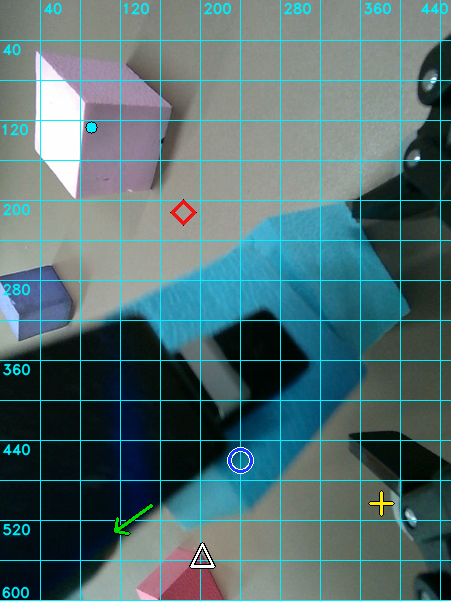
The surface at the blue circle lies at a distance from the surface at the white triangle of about 40cm.
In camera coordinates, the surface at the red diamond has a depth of 26cm.
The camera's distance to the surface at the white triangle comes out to 40cm.
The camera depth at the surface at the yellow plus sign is 21cm.
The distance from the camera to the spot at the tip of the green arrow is 6cm.
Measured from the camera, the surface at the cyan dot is 21cm away.
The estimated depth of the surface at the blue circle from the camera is 9cm.
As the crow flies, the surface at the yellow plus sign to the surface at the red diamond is 23cm.
